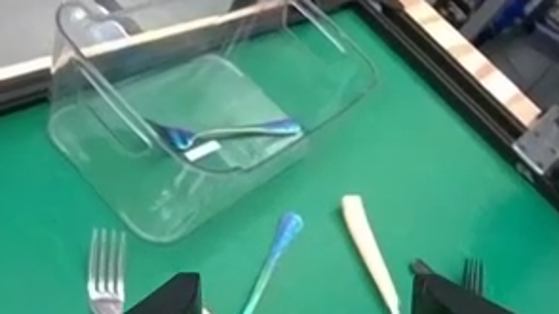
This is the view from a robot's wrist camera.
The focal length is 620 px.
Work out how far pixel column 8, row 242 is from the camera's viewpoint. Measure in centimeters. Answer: 40 centimeters
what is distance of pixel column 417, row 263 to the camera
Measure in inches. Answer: 23 inches
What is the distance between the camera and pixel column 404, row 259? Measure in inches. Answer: 23 inches
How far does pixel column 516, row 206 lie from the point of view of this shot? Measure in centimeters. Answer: 73 centimeters
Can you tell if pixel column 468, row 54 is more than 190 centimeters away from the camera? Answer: no
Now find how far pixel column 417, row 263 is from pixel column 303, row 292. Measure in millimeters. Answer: 139 millimeters
